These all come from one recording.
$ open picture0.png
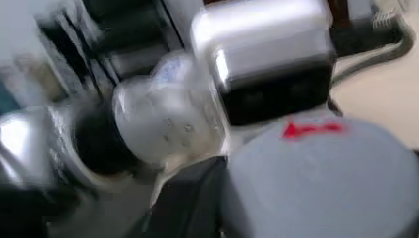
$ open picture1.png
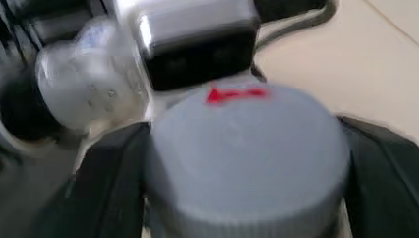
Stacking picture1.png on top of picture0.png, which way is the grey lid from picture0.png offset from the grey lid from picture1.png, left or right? right
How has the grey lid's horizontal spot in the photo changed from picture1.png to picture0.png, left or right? right
